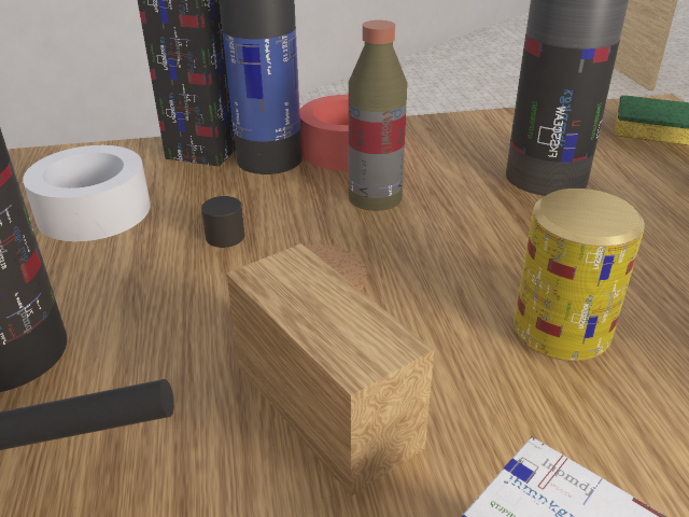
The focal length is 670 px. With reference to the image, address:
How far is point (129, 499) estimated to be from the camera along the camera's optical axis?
40.6 centimetres

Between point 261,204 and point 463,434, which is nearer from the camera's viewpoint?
point 463,434

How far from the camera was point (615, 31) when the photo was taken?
24.31 inches

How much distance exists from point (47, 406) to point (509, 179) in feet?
1.711

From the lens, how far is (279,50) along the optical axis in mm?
679

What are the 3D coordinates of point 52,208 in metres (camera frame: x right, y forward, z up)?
(-0.271, 0.623, 0.046)

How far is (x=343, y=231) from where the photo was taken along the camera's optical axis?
653mm

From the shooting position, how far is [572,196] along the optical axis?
0.483 meters

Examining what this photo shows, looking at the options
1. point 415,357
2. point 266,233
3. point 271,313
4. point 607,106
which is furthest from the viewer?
point 607,106

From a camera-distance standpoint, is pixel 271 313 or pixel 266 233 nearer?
pixel 271 313

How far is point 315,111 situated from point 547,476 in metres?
0.555

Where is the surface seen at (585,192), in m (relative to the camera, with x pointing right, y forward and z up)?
(0.175, 0.488, 0.048)

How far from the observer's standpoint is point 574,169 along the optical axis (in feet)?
2.262

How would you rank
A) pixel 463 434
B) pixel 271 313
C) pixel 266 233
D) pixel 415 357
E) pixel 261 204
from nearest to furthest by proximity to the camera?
1. pixel 415 357
2. pixel 271 313
3. pixel 463 434
4. pixel 266 233
5. pixel 261 204

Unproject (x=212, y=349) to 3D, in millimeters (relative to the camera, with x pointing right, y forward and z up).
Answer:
(-101, 515, -70)

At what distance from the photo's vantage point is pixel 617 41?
2.063 ft

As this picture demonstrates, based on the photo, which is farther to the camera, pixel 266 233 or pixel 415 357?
pixel 266 233

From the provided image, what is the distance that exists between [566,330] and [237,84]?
41.9 cm

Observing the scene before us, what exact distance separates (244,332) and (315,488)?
0.376 ft

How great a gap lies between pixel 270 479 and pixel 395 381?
0.108 m

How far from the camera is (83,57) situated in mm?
2594

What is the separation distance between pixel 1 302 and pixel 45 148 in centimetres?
42.1

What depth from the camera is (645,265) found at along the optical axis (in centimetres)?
60.2
